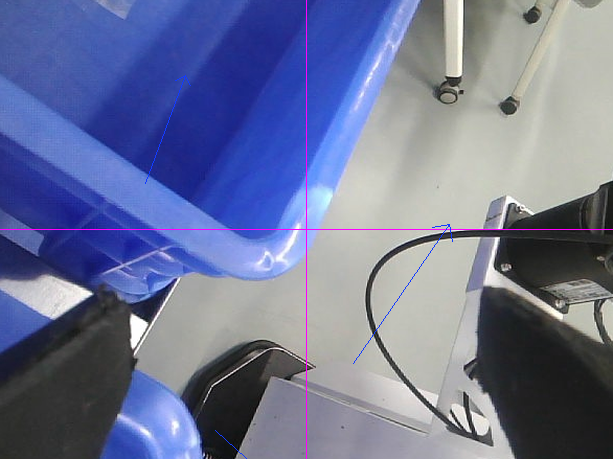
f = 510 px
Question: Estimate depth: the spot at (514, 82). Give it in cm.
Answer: 179.5

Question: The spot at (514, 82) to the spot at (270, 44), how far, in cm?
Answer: 163.3

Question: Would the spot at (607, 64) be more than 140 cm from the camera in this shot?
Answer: yes

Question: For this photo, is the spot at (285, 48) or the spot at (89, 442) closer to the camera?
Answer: spot at (89, 442)

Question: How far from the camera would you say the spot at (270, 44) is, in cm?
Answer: 39.6

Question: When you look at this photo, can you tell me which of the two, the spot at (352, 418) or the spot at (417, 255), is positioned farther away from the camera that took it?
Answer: spot at (417, 255)

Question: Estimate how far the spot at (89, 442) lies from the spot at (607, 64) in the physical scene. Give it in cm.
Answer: 252.0

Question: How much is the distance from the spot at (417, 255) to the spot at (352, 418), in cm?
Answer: 71.9

